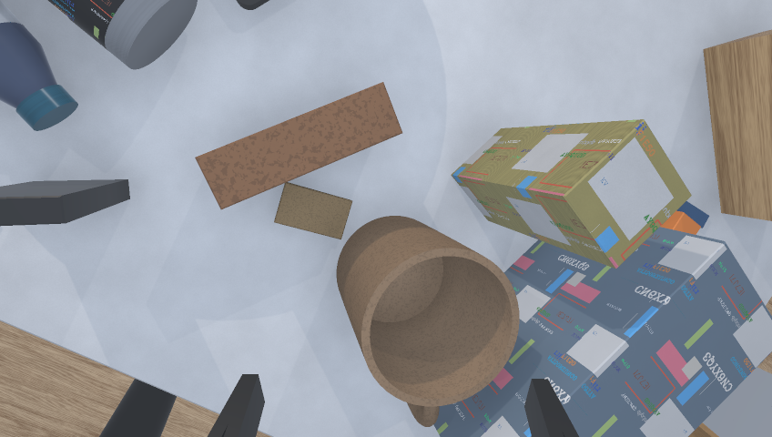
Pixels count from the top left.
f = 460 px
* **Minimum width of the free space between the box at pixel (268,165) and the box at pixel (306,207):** 5 millimetres
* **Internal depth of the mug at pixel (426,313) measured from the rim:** 117 millimetres
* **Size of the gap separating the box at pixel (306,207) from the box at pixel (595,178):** 85 millimetres
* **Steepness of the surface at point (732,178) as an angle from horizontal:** 90°
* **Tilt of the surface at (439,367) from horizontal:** 90°
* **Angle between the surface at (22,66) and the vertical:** 51°
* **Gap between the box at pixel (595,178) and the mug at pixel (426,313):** 41 millimetres
